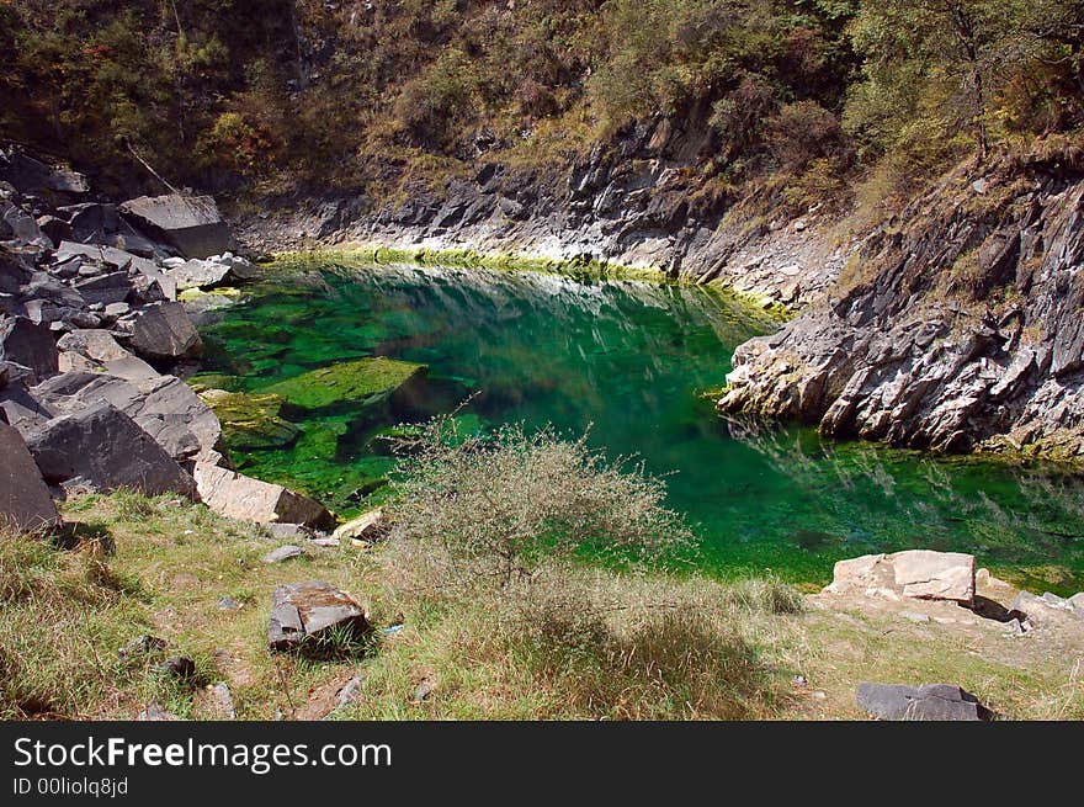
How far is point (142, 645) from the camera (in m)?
5.465
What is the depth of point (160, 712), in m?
4.844
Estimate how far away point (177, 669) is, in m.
5.340
